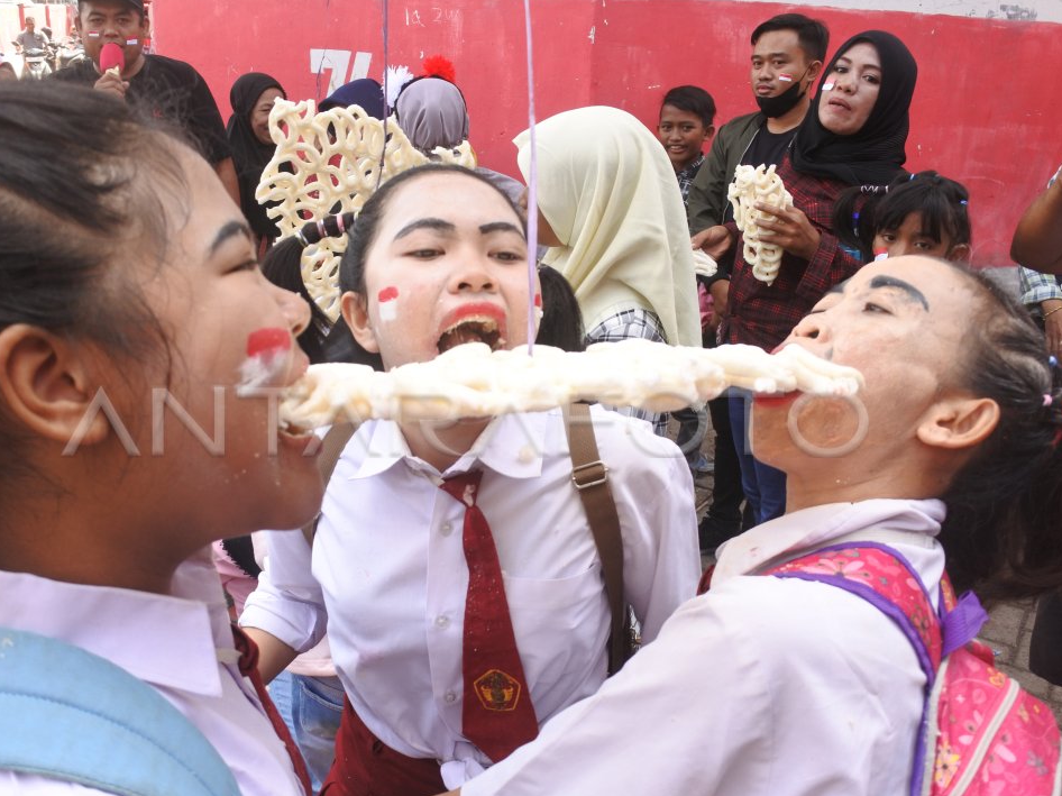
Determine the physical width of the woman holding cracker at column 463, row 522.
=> Close to 0.49 m.
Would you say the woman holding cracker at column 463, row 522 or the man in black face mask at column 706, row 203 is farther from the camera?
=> The more distant is the man in black face mask.
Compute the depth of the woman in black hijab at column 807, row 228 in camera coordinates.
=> 2.53 m or so.
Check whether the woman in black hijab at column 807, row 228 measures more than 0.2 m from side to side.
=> yes
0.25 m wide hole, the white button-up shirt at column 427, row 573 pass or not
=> no
